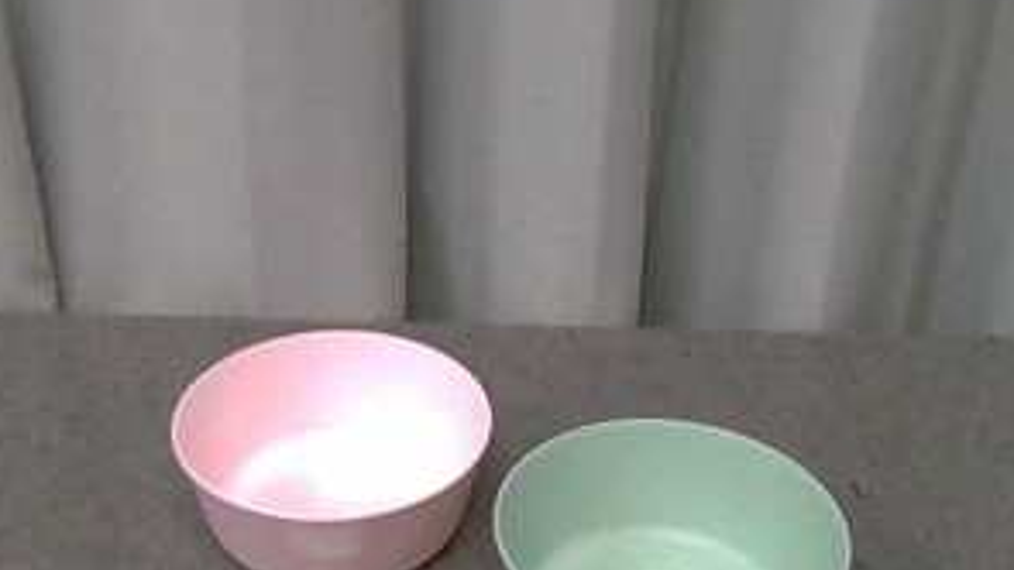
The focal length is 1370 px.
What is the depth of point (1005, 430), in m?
0.590
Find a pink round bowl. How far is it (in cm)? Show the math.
Position in the image: (328, 448)
Endpoints: (180, 460), (476, 460)
Apparent size = 476 - 180 = 296 px
Actual size: about 11.2 cm
Depth = focal length * actual size / apparent size = 1370 * 11.2 / 296 = 51.8 cm
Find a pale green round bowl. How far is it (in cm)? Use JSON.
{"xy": [685, 533], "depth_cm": 51.4}
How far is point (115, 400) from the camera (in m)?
0.610
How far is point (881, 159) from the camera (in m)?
0.627
